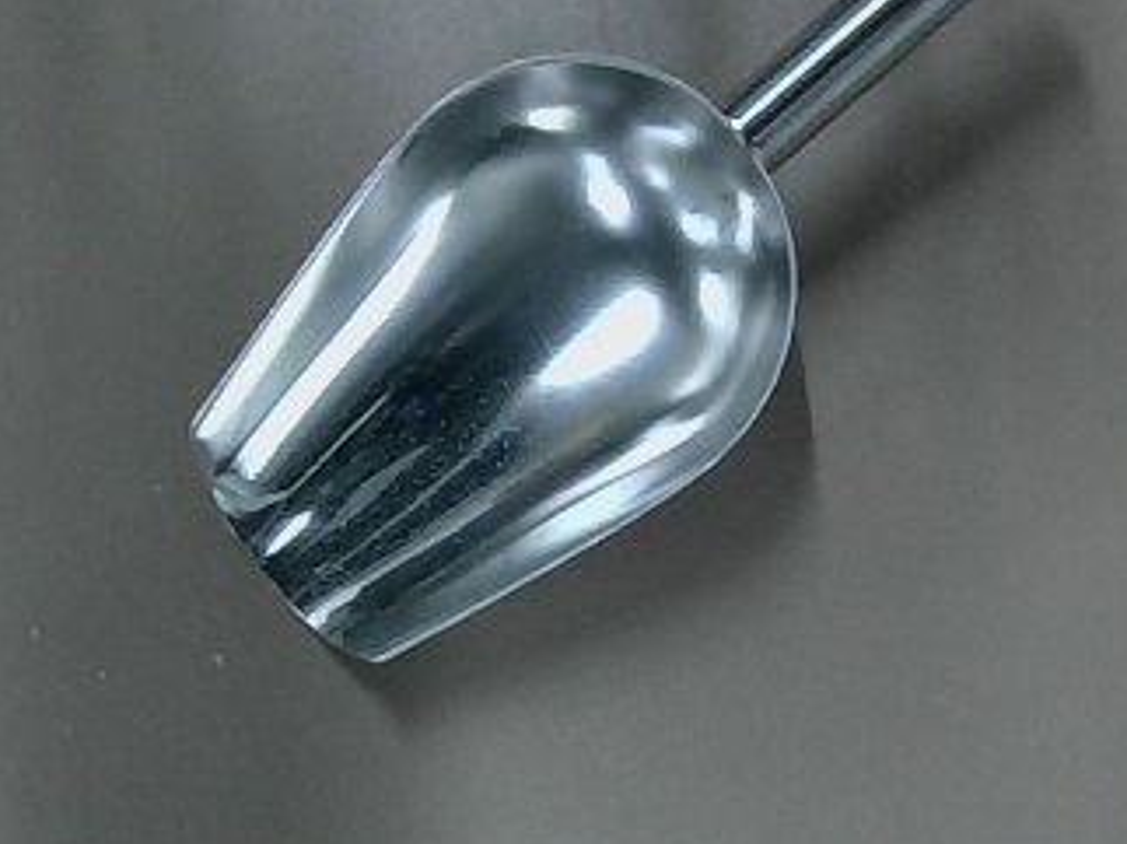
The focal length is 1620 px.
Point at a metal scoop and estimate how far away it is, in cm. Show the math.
Pixel: (537, 327)
Edges: (530, 61), (790, 321)
Span in pixels = √((790 - 530)² + (321 - 61)²) = 368 px
Actual span ≈ 7.7 cm
Depth = focal length × actual span / span in pixels = 1620 × 7.7 / 368 = 33.9 cm
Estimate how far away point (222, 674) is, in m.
0.371
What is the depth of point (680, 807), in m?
0.366
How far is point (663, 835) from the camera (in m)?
0.365
